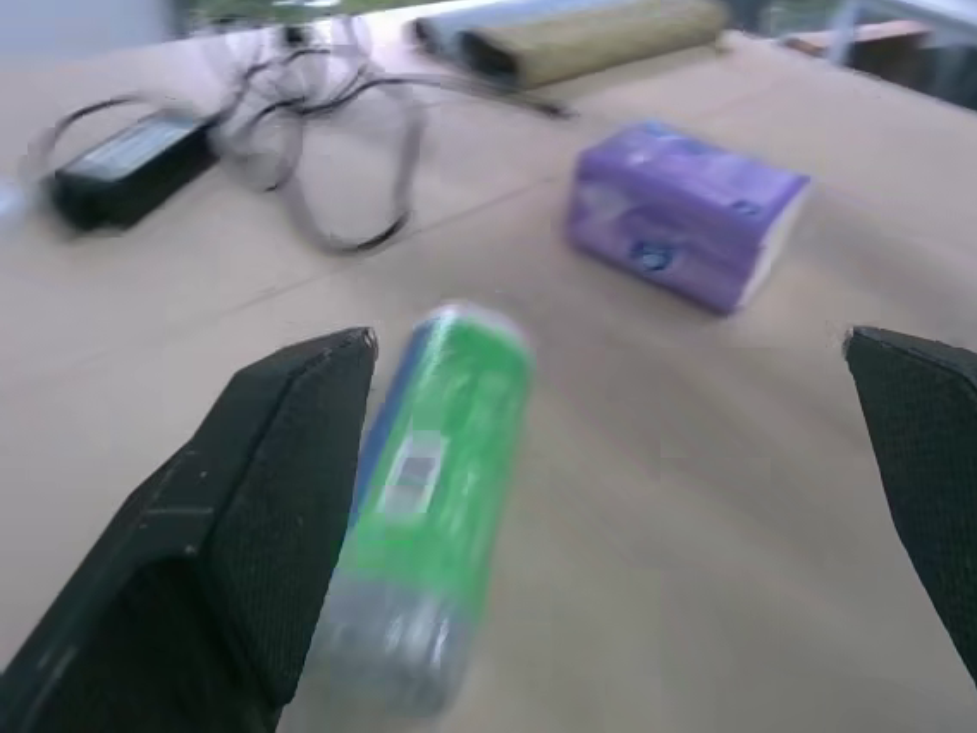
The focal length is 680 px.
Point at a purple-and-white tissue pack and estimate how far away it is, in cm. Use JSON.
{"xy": [690, 215], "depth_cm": 33.5}
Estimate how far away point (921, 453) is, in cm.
8.2
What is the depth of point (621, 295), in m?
0.362
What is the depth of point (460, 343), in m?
0.251
